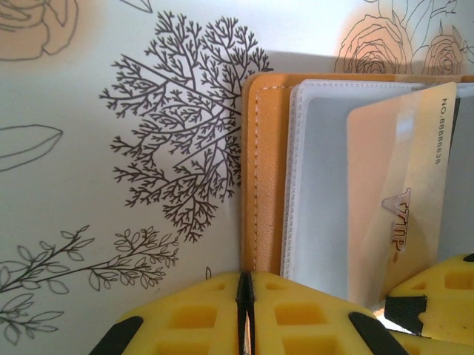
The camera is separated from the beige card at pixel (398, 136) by 9.6 cm.
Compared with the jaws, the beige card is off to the right.
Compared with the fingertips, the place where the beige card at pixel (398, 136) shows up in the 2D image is higher.
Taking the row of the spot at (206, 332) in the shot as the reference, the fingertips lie above it.
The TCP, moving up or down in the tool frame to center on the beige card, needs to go 4.2 cm up.
